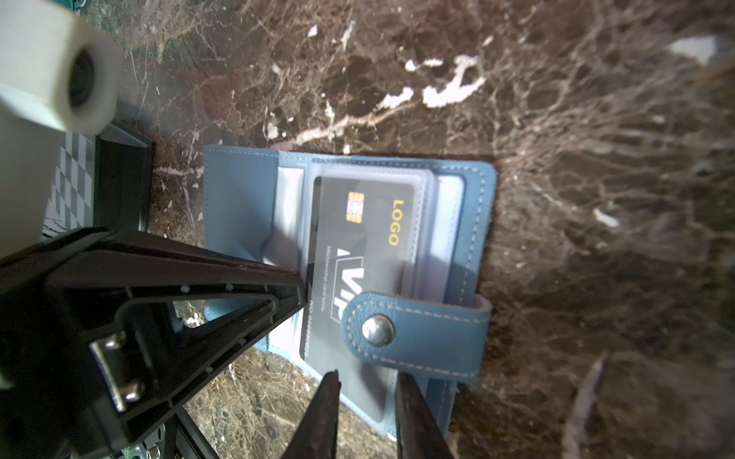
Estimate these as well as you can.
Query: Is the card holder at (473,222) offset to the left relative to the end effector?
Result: No.
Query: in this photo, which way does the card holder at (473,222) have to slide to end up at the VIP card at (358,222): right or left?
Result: Left.
